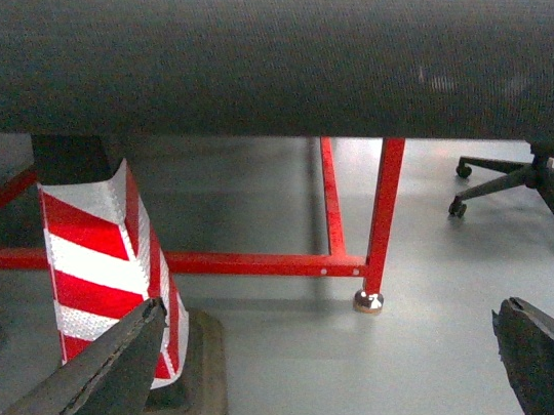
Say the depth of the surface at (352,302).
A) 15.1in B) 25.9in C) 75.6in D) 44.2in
D
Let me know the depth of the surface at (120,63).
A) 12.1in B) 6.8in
B
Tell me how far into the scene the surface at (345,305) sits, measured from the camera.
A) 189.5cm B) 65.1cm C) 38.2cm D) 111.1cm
D
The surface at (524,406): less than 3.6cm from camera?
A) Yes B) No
B
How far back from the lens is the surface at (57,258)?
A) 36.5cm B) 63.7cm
B
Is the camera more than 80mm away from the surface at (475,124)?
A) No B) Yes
B
